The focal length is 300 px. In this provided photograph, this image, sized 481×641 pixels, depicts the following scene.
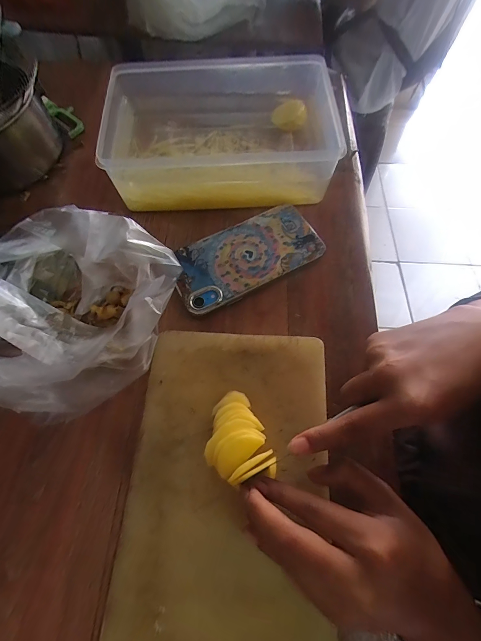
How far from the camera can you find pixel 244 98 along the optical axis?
357mm

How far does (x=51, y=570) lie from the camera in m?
0.207

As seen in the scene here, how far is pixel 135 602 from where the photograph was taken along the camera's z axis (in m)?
0.196

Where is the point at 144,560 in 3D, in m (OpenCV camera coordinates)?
(-0.065, 0.163, 0.206)

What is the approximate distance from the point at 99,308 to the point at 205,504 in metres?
0.180

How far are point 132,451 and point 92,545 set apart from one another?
0.207ft

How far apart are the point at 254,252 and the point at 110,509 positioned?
247 mm

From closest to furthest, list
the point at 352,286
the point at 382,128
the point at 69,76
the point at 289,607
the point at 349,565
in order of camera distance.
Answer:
the point at 349,565 < the point at 289,607 < the point at 352,286 < the point at 69,76 < the point at 382,128

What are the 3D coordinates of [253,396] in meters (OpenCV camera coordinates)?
(0.011, 0.062, 0.246)

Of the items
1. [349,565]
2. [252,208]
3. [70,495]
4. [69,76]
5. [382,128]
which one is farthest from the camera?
[382,128]

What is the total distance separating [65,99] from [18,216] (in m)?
0.201

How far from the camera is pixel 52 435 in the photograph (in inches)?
9.69

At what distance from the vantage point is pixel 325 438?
0.194 m

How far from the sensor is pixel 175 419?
9.56 inches

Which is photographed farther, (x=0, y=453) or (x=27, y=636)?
(x=0, y=453)

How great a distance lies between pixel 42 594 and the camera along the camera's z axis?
20.1 cm

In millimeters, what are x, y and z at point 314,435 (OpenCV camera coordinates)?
(49, 75, 197)

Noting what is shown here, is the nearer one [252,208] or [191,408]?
[191,408]

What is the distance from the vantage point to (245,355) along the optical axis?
26.1 cm

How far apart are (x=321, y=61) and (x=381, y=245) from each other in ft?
3.721

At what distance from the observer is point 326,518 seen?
0.174 m

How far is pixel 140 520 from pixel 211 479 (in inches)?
2.20

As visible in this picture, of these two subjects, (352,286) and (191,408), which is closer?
(191,408)
